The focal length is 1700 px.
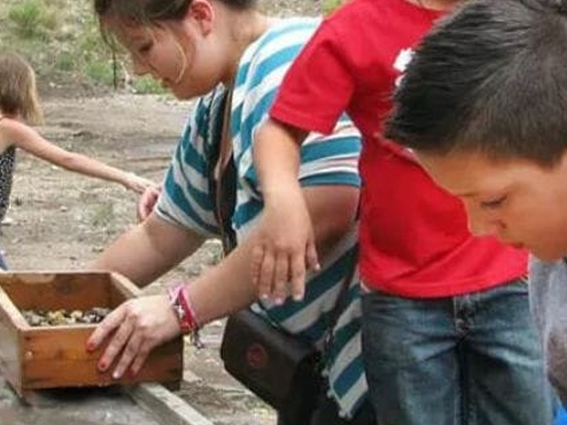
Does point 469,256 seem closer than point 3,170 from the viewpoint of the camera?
Yes

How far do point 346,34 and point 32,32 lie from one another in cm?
2678

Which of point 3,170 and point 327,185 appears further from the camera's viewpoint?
point 3,170

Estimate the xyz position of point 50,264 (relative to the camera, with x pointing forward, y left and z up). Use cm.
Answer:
(1195, 164, -37)

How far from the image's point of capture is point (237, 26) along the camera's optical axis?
3.64m

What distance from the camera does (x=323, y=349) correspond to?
359 centimetres

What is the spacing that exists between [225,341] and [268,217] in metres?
0.63

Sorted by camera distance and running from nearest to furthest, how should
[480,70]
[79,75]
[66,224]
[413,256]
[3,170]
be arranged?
[480,70] → [413,256] → [3,170] → [66,224] → [79,75]

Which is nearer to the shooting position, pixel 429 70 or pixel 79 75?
pixel 429 70

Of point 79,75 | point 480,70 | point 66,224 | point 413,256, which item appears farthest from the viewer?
point 79,75

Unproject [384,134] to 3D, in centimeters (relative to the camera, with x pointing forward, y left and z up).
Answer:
(221, -13, 10)

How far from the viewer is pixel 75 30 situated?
30.1 metres

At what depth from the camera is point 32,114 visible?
8.28 metres

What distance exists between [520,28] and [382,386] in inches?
54.3

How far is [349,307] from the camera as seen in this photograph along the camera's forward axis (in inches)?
140

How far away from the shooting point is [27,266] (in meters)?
11.9

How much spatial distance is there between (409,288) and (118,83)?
2379 centimetres

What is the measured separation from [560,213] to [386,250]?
4.20 feet

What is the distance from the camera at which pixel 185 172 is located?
4001 millimetres

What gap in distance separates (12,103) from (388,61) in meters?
5.04

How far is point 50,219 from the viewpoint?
46.7 ft

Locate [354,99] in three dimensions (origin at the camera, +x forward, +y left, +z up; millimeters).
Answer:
(3370, -141, 223)

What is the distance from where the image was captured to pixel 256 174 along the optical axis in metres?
3.40
